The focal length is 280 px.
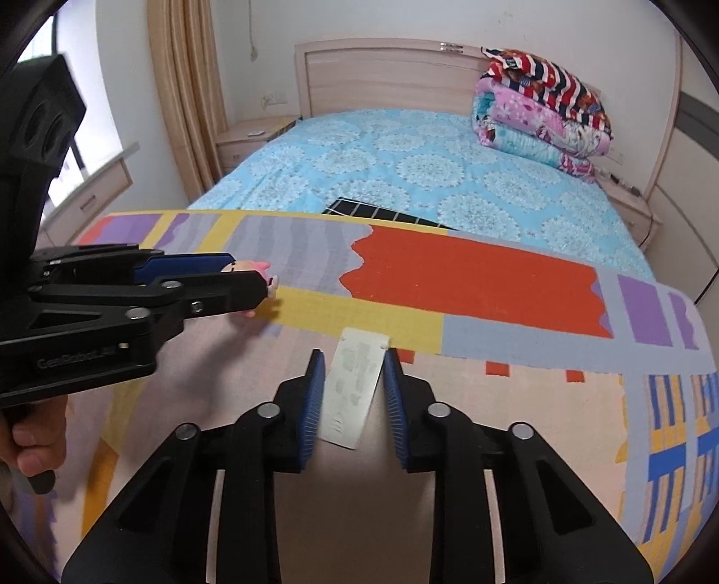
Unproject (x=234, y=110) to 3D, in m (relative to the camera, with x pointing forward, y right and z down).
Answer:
(1.530, -0.901, -1.331)

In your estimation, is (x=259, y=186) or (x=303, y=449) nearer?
(x=303, y=449)

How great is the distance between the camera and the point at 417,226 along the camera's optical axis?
0.19 meters

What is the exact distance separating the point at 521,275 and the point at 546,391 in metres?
0.08

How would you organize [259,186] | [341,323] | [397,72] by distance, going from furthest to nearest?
1. [397,72]
2. [259,186]
3. [341,323]

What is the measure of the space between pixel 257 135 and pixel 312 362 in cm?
160.7

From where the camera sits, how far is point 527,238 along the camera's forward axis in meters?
0.58

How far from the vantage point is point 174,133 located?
3.588ft

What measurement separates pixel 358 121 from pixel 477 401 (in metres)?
1.44

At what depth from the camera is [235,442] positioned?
6.1 cm

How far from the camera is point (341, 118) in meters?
1.29

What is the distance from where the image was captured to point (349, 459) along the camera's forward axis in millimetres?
103

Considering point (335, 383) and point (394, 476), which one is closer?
point (394, 476)

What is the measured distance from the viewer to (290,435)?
71 millimetres

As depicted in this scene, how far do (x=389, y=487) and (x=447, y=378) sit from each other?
5.7 centimetres

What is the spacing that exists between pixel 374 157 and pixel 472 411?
92.5cm

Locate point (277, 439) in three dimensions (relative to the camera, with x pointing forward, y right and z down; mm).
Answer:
(68, -23, 41)

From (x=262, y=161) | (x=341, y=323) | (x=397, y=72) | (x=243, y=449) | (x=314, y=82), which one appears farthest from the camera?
(x=314, y=82)

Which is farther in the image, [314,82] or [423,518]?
[314,82]

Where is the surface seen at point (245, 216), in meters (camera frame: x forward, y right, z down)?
(0.208, -0.093, -0.063)

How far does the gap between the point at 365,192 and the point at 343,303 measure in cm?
62.3

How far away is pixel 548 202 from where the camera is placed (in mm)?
703

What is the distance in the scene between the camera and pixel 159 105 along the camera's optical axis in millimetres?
955
